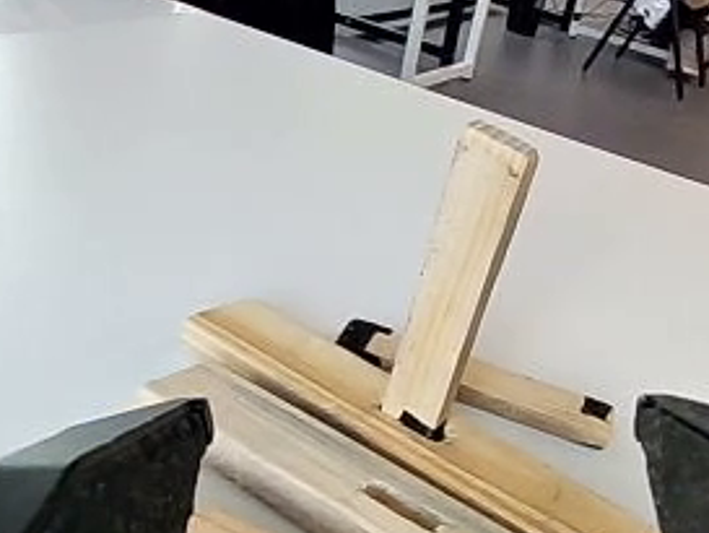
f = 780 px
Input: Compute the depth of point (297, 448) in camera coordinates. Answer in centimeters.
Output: 27.6 centimeters
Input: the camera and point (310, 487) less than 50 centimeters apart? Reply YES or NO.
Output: YES
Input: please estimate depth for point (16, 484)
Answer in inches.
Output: 2.7 inches
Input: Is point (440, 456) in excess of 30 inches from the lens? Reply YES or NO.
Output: NO
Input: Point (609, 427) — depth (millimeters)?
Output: 329 millimeters
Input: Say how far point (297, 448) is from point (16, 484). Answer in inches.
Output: 8.4 inches
